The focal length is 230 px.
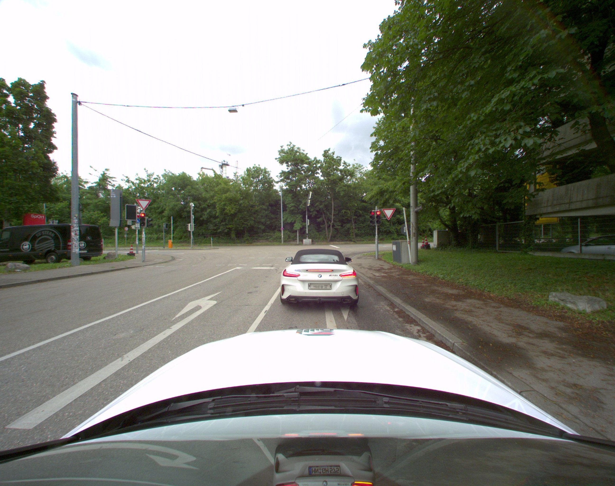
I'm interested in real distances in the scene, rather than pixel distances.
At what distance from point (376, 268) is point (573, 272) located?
6405 millimetres

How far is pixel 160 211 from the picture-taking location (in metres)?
42.9

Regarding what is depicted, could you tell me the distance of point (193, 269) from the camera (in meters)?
12.1

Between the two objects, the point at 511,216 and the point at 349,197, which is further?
the point at 349,197

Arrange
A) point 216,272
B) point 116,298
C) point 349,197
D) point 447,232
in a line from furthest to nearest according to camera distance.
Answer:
point 349,197 > point 447,232 > point 216,272 > point 116,298

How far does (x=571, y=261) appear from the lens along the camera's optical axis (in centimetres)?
872

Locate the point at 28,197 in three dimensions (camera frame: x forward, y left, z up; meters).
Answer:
(17.42, 21.43, 3.32)

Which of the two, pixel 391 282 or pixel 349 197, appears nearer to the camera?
pixel 391 282

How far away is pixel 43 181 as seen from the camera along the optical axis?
1861cm

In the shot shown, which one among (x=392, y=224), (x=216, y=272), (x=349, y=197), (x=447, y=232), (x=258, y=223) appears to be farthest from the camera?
(x=392, y=224)

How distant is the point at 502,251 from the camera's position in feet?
48.1

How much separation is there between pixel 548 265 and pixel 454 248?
34.0 feet

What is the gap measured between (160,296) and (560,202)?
1701 cm

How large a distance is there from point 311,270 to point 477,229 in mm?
17015

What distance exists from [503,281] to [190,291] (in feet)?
29.8

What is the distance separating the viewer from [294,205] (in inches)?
1581

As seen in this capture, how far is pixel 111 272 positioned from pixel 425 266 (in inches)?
593

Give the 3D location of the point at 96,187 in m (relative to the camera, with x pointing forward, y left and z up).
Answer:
(45.20, 42.27, 10.49)

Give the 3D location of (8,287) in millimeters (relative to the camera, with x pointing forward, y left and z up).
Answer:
(7577, 9975, -1498)

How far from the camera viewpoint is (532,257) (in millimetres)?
10379

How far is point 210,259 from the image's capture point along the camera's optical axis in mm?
17327

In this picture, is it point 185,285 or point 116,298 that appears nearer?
point 116,298

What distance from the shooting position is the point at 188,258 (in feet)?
62.4
